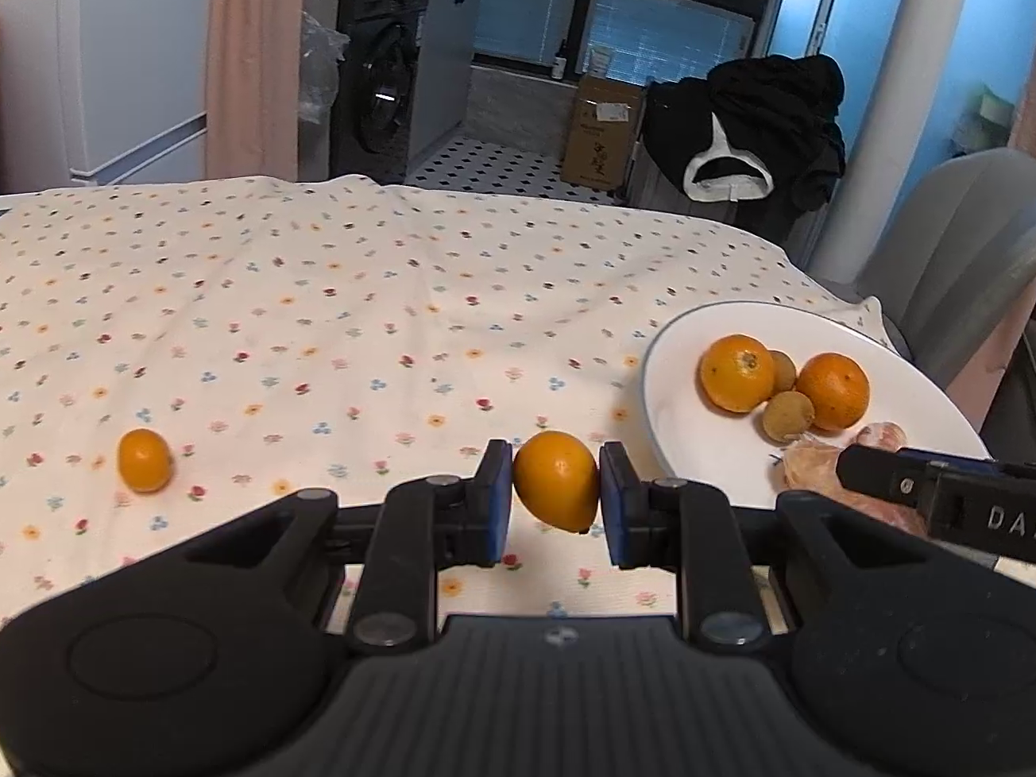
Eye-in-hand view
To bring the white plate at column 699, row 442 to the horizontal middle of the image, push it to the left.
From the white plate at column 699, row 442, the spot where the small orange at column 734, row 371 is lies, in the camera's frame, 2.0 cm to the right, 3.3 cm up and 1.2 cm forward.
